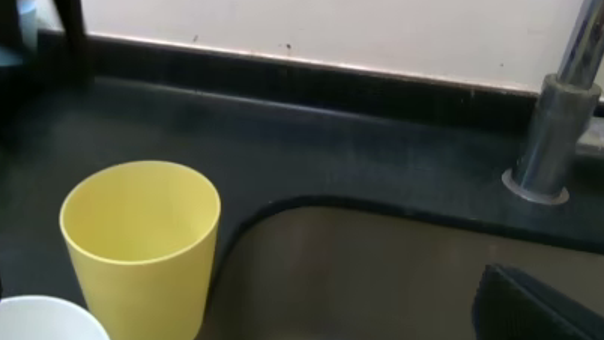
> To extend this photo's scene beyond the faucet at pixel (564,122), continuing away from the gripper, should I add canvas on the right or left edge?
Right
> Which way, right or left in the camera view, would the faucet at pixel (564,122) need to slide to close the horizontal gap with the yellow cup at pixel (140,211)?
Left
